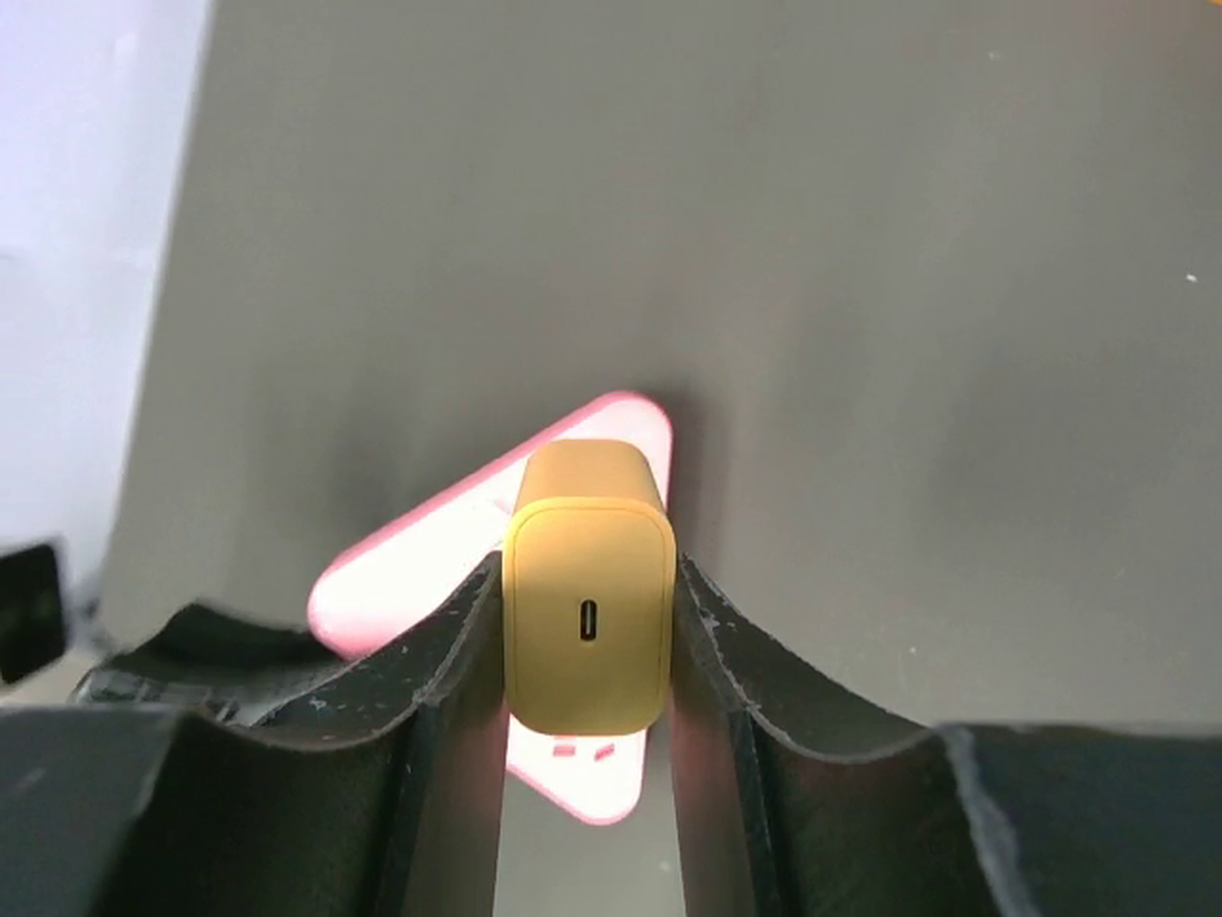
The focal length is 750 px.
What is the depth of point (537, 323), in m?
0.299
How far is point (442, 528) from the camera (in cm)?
24.1
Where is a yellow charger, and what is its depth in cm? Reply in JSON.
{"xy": [587, 562], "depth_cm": 11.9}
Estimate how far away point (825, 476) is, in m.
0.246
